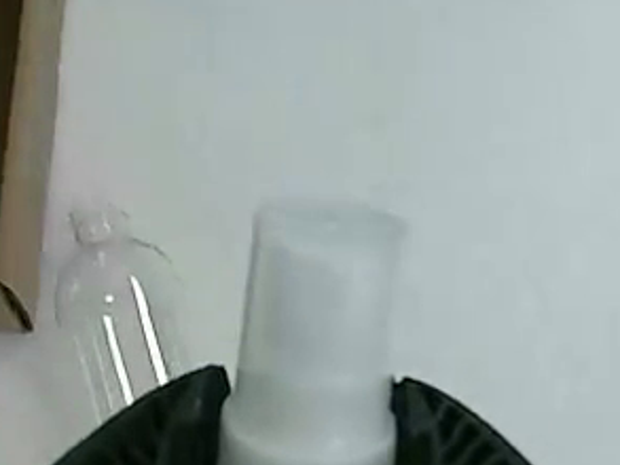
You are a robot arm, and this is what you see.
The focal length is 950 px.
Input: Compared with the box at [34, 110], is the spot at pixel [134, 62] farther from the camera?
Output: yes
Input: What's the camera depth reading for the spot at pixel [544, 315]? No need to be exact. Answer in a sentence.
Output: The camera's distance to the spot at pixel [544, 315] comes out to 353 millimeters.
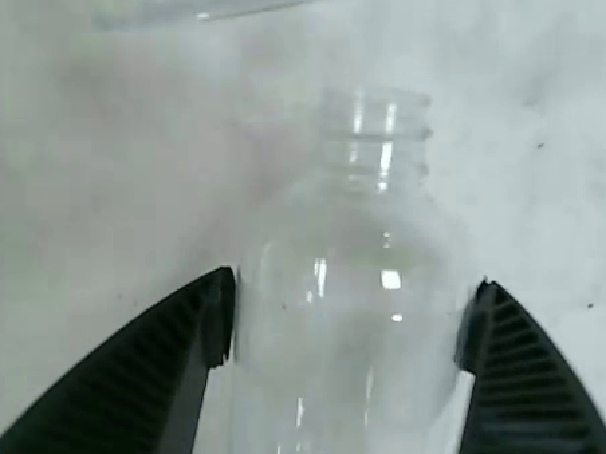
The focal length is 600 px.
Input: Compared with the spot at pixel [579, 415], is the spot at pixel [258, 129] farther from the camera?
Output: yes
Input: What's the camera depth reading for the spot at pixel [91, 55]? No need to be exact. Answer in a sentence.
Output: The camera's distance to the spot at pixel [91, 55] comes out to 127 millimeters.
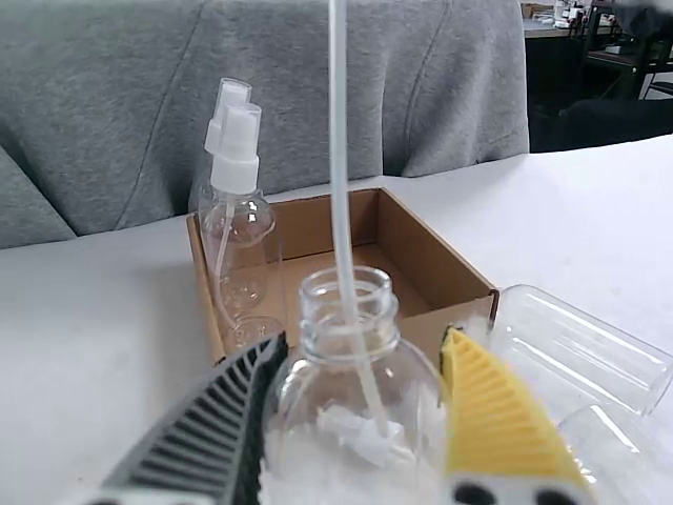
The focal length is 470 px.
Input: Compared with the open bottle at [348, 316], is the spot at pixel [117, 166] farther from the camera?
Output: yes
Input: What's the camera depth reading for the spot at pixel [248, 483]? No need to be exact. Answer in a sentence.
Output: The camera's distance to the spot at pixel [248, 483] comes out to 81 millimeters.
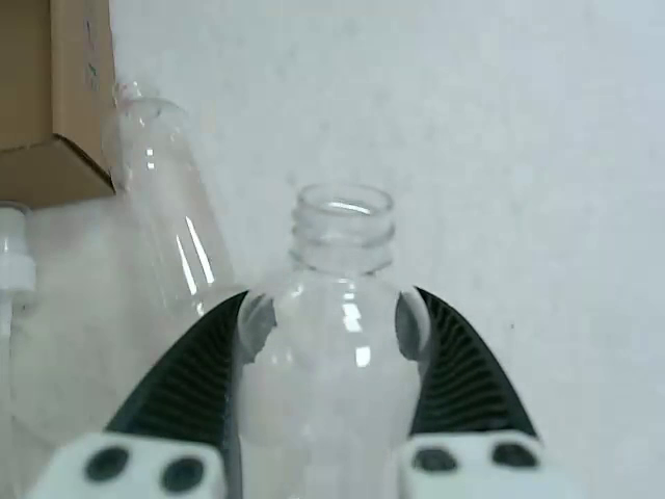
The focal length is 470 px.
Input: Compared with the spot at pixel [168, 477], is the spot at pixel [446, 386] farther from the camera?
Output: yes
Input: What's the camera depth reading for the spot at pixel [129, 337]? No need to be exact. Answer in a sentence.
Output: The camera's distance to the spot at pixel [129, 337] comes out to 212 millimeters.
